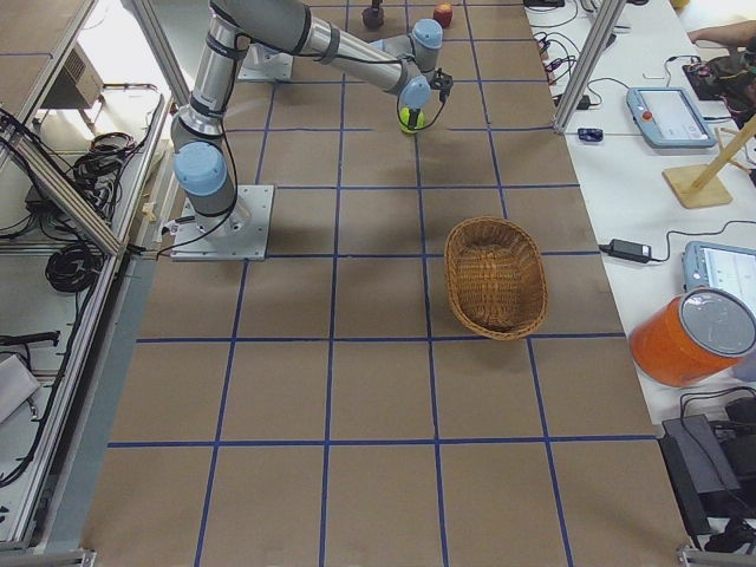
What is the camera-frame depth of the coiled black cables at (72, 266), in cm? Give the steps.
Real size ≈ 22.4 cm
Edges: (60, 289), (84, 242)
Size in pixels = √((84 − 60)² + (289 − 242)²) = 53 px
Focal length ≈ 440 px
Distance = focal length × real size ÷ size in pixels = 440 × 22.4 ÷ 53 = 186.0 cm
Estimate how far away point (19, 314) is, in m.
1.821
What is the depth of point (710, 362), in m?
0.923
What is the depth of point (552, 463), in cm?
92.0
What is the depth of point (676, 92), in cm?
157.6
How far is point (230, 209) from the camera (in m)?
1.133
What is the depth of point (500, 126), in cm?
142.4
